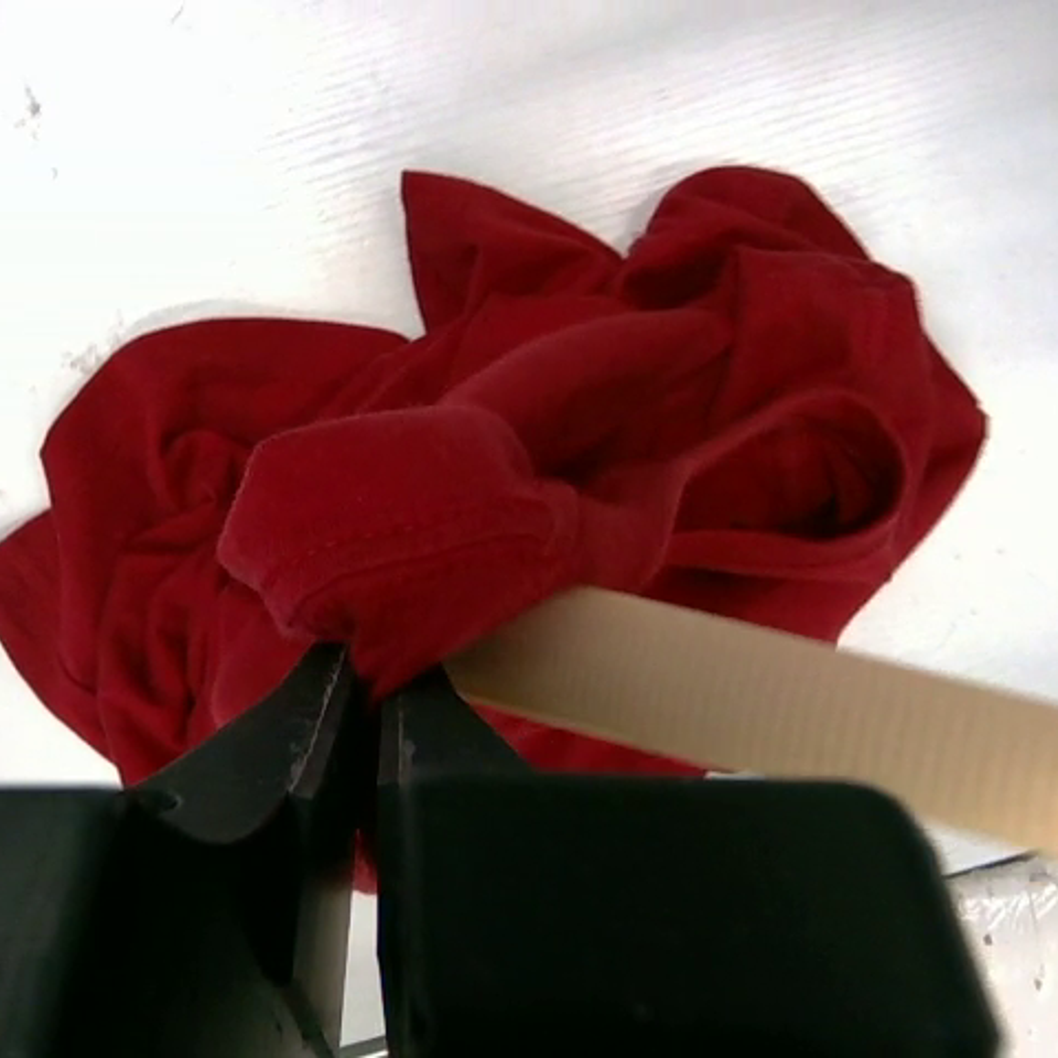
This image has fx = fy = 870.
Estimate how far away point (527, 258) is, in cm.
28.9
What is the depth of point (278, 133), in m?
0.302
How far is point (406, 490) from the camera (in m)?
0.125
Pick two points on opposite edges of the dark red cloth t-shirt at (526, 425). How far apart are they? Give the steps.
True span ≈ 33.2 cm
Edge pixels: (17, 530), (928, 343)
Apparent span = √((928 - 17)² + (530 - 343)²) = 930 px
